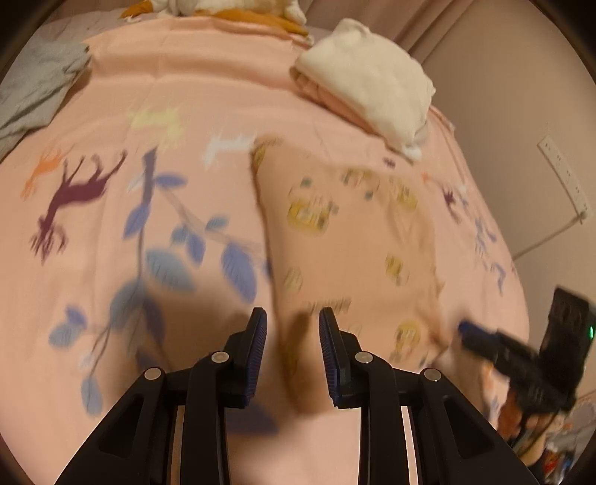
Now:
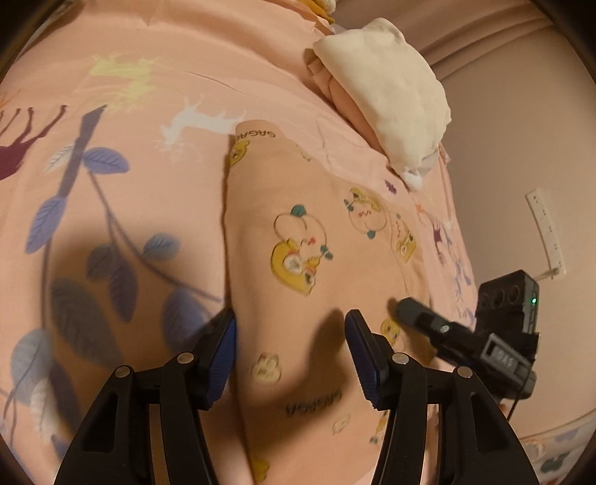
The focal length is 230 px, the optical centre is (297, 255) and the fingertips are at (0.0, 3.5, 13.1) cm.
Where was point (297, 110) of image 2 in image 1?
[295, 121]
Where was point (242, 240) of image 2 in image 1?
[273, 215]
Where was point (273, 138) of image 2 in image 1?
[280, 146]
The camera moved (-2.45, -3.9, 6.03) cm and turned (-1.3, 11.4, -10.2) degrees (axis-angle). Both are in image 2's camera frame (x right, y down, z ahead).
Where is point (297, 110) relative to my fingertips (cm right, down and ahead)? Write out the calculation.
In image 1: (295, 121)
Lens distortion: too large to triangulate
Depth by eye ≈ 21.8 cm
Right of the camera ≈ 0.0 cm
Down from the camera ≈ -16.0 cm
Offset = (right, down, depth) − fingertips = (0.0, -16.0, 21.8) − (0.0, 3.5, 13.1) = (0.0, -19.5, 8.7) cm
Is that point where the fingertips would close? no
